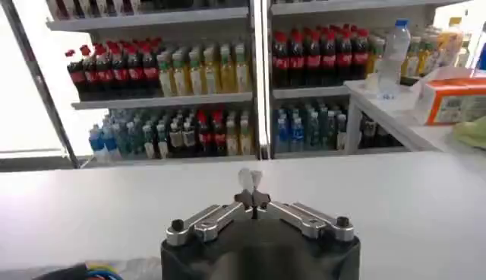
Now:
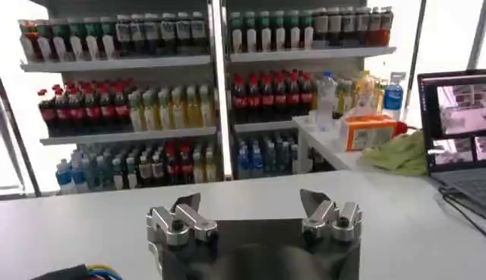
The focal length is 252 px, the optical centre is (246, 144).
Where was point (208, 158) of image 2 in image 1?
[243, 127]
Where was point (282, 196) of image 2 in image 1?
[351, 185]
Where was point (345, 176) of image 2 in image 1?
[429, 159]
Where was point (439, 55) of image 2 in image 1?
out of view
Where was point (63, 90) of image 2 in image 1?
[91, 50]
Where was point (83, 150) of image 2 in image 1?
[114, 115]
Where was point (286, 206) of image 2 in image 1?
[358, 200]
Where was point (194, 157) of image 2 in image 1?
[228, 126]
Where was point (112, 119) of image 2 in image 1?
[141, 82]
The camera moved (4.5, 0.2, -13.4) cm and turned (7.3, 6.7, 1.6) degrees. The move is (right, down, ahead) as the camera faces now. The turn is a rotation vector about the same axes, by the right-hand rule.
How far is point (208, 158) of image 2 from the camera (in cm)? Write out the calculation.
Same point in image 1: (243, 127)
Lens distortion: small
With the camera's turn undone = (243, 127) rotated by (-7.3, -6.7, -1.6) degrees = (213, 160)
Parallax in x = 213 - 208 = 5 px, too small to triangulate
Estimated depth: about 137.3 cm
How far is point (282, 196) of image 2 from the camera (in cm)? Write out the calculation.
Same point in image 1: (351, 185)
Lens distortion: small
With the camera's turn undone = (351, 185) rotated by (-7.3, -6.7, -1.6) degrees = (322, 214)
Parallax in x = 322 - 282 = 40 px
Pixels from centre = 322 - 246 = 76 px
Depth = (focal length * move right - pixels from centre * move ahead) / parallax = (252 * 4.5 - 76 * (-13.4)) / 40 = (1134 - (-1018.4)) / 40 = 2152.4 / 40 = 53.8 cm
